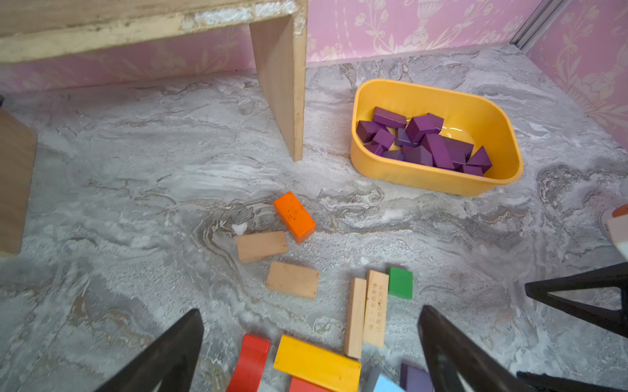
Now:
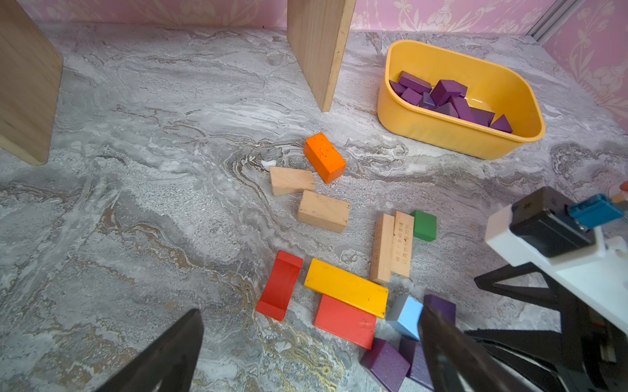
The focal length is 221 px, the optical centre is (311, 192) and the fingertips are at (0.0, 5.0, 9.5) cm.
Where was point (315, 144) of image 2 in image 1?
[283, 206]
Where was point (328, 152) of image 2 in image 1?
[296, 214]
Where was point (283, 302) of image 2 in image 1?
[252, 389]
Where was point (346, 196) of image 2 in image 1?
[319, 255]
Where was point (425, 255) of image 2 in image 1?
[402, 315]
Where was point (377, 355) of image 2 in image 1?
out of view
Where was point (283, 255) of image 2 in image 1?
[249, 341]
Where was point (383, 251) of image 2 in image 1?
[354, 321]
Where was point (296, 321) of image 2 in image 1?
out of view
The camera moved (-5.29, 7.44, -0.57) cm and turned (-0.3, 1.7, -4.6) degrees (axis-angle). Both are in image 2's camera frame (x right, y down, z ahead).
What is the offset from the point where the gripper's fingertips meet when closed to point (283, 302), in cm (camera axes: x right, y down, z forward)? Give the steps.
In image 1: (252, 389)
Lens distortion: small
Without the rotation = (252, 389) rotated by (0.3, -1.7, 4.6) degrees = (230, 383)
Shift in y = 383 − 302 = 81 px
Pixels from centre = 383 − 192 = 191 px
Depth = (focal length × move down − pixels from centre × move ahead) / shift = (221 × 7.44 − 191 × (-0.57)) / 81 = (1644.24 − (-108.87)) / 81 = 1753.11 / 81 = 21.6 cm
Right of the camera ≈ -2.8 cm
Down from the camera ≈ 10.1 cm
From the fingertips = (right, down, depth) − fingertips = (-2.8, 10.1, 21.6) − (0.0, 5.0, 9.5) = (-2.8, 5.1, 12.1) cm
Would closing now pinch that exact spot? no
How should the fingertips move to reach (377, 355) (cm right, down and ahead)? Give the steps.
In image 1: out of view, so can't triangulate
Depth by eye ≈ 20.4 cm
Right of the camera ≈ 6.2 cm
Down from the camera ≈ 14.2 cm
From the fingertips = (right, down, depth) − fingertips = (6.2, 14.2, 20.4) − (0.0, 5.0, 9.5) = (6.2, 9.2, 10.9) cm
Would closing now pinch that exact spot? no
